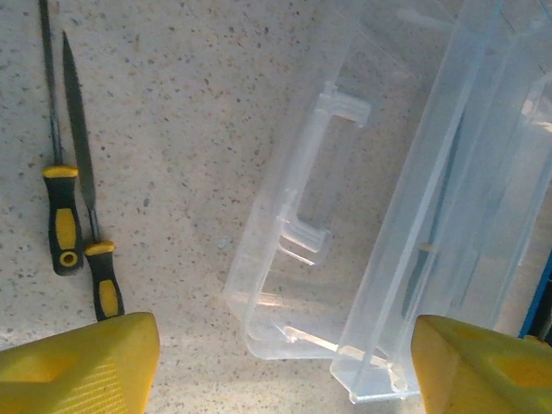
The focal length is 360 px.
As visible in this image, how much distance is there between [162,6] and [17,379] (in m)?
0.205

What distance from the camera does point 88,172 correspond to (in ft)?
0.669

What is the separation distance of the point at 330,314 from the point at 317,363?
2.06 inches

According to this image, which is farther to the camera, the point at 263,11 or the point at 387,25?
the point at 387,25

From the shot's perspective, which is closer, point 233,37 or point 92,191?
point 92,191

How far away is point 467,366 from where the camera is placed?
0.219 feet

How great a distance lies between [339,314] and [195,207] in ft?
0.630

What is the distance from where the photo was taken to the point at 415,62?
13.10 inches

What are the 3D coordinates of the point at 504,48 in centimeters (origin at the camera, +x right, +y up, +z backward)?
(15.8, 10.9, -24.4)

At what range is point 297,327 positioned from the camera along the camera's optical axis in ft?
1.080

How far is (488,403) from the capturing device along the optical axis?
61mm

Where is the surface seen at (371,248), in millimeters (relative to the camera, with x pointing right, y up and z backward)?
(95, -41, -361)

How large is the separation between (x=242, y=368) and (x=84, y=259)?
0.161m

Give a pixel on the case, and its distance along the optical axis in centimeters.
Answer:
(400, 211), 18.1 centimeters

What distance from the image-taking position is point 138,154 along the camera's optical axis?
219 mm

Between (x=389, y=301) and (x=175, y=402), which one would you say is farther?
(x=175, y=402)

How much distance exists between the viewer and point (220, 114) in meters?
0.242

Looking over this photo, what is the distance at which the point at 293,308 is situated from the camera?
0.321 m
